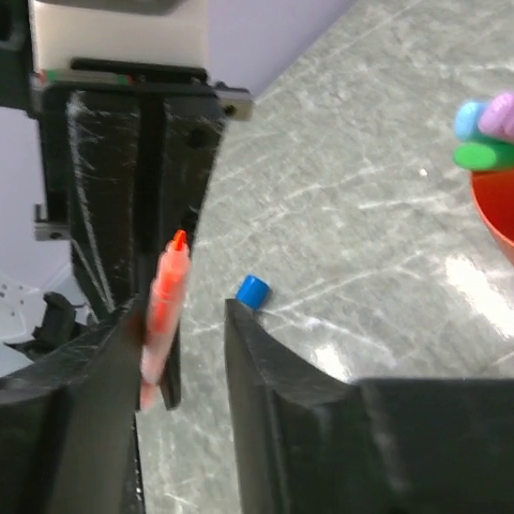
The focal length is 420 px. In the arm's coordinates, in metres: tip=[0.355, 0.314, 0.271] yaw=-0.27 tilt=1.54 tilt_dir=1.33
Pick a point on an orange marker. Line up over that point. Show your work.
Orange marker: at (167, 289)
Spot straight below the gripper: (431, 443)
Gap right in the image ~ 0.018 m, after correcting for the viewing angle (in raw pixels, the point is left of the landing spot)
Gap up in the image ~ -0.013 m, after correcting for the viewing angle (in raw pixels, the point is above the landing spot)
Image right, in the arm's axes = (cos(yaw), sin(yaw)) = (cos(-0.27), sin(-0.27)) = (0.964, -0.267)
Image up, in the arm's axes = (-sin(yaw), cos(yaw)) = (0.267, 0.964)
Move = gap right * image right + gap up * image up = 0.018 * (0.964, -0.267) + (-0.013) * (0.267, 0.964) = (0.014, -0.017) m
Goal = tip + move = (0.355, 0.314) + (0.014, -0.017) = (0.369, 0.297) m
Distance to move = sqrt(0.014**2 + (-0.017)**2) = 0.022 m
Lined up already (within 0.02 m)? 0.022 >= 0.02, so no
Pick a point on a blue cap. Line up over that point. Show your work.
Blue cap: at (253, 291)
Spot straight below the gripper: (431, 443)
Gap right in the image ~ -0.127 m
Gap up in the image ~ 0.170 m
Image right, in the arm's axes = (cos(yaw), sin(yaw)) = (cos(-0.27), sin(-0.27)) = (0.964, -0.267)
Image up, in the arm's axes = (-sin(yaw), cos(yaw)) = (0.267, 0.964)
Move = gap right * image right + gap up * image up = -0.127 * (0.964, -0.267) + 0.170 * (0.267, 0.964) = (-0.077, 0.198) m
Goal = tip + move = (0.355, 0.314) + (-0.077, 0.198) = (0.278, 0.512) m
Distance to move = sqrt((-0.077)**2 + 0.198**2) = 0.212 m
Lined up already (within 0.02 m)? 0.212 >= 0.02, so no
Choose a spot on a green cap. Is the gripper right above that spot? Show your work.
Green cap: at (494, 154)
Spot straight below the gripper: (431, 443)
Gap right in the image ~ 0.112 m
Gap up in the image ~ 0.117 m
Image right, in the arm's axes = (cos(yaw), sin(yaw)) = (cos(-0.27), sin(-0.27)) = (0.964, -0.267)
Image up, in the arm's axes = (-sin(yaw), cos(yaw)) = (0.267, 0.964)
Move = gap right * image right + gap up * image up = 0.112 * (0.964, -0.267) + 0.117 * (0.267, 0.964) = (0.139, 0.083) m
Goal = tip + move = (0.355, 0.314) + (0.139, 0.083) = (0.494, 0.397) m
Distance to move = sqrt(0.139**2 + 0.083**2) = 0.162 m
Lined up (within 0.02 m)? 0.162 >= 0.02, so no
